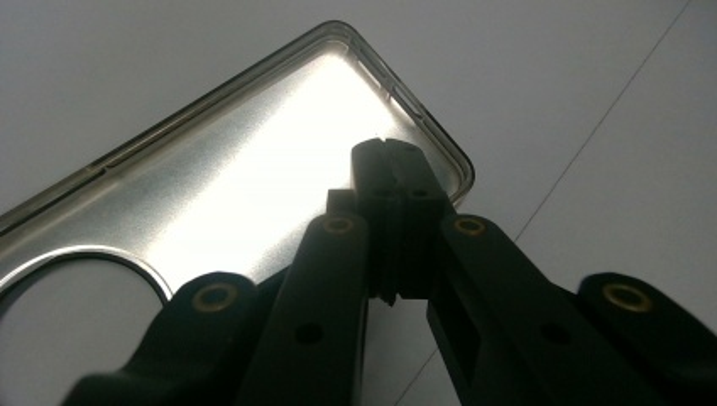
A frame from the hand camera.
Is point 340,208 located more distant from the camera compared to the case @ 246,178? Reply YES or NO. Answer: NO
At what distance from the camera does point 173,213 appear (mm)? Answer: It's 119mm away.
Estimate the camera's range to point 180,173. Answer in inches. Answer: Roughly 4.8in from the viewpoint.
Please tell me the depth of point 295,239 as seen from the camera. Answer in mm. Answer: It's roughly 123mm from the lens.
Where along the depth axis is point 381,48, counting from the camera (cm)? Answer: Estimated at 14.2cm.
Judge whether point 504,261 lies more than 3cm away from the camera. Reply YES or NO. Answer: YES
